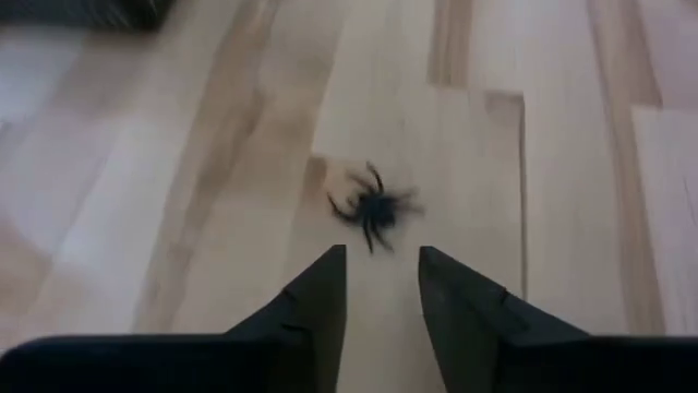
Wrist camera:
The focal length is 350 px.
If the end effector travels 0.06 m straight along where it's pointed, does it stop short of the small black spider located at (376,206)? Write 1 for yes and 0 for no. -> 0
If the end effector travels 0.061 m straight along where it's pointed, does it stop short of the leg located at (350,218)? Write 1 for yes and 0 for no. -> 0
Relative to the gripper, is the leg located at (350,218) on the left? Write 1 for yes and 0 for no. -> 1
